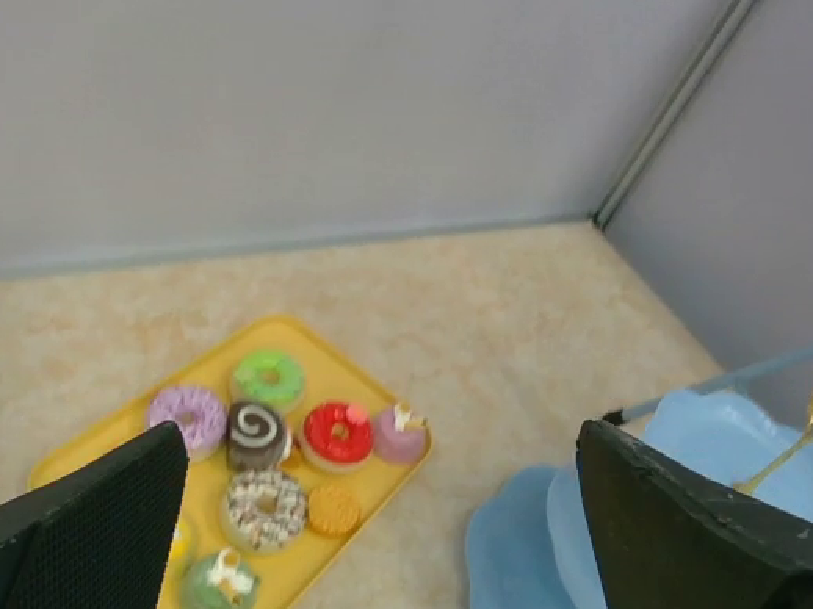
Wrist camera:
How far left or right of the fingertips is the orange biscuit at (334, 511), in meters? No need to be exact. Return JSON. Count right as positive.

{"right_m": -0.04}

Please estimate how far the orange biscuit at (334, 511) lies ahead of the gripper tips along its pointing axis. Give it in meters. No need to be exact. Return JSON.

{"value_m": 0.18}

